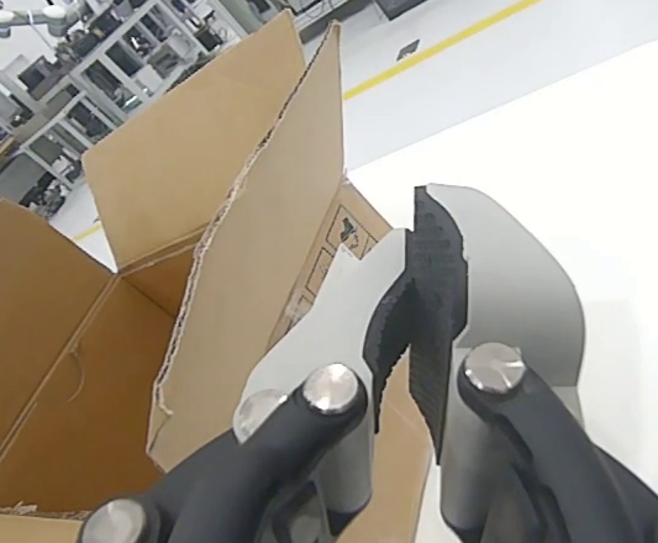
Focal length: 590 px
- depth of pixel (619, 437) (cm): 33
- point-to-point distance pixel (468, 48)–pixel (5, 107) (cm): 337
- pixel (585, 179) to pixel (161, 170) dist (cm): 36
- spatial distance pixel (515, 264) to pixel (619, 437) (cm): 28
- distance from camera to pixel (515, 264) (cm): 10
